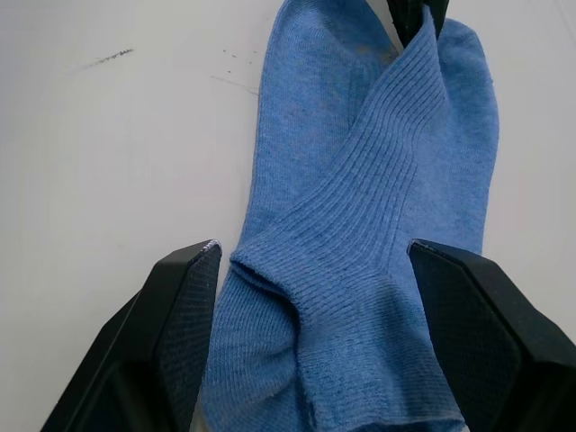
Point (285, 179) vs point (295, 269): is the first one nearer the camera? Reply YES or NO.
NO

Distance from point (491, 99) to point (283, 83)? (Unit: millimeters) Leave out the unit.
114

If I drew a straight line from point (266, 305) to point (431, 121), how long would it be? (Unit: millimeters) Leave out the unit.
117

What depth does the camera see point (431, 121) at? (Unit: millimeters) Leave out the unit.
161

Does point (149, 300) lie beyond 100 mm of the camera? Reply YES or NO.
NO

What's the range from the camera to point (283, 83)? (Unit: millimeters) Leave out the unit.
147

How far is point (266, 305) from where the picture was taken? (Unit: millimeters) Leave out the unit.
100

